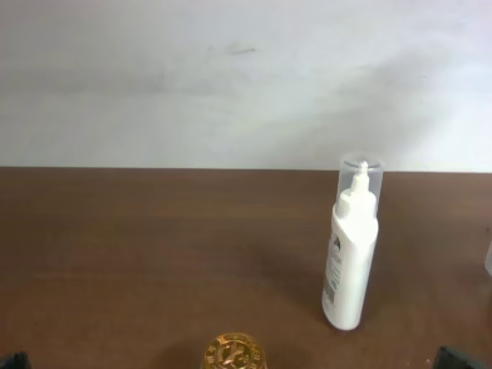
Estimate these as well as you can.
**Question:** In an unaltered print of this photo, which half, left or right, should you tell a friend to check for the white squeeze bottle near (353, 256)?
**Answer:** Right.

**Question:** Suppose the lens faces south horizontally: is the white squeeze bottle near (353, 256) more to the east or west of the image centre?
**Answer:** West.

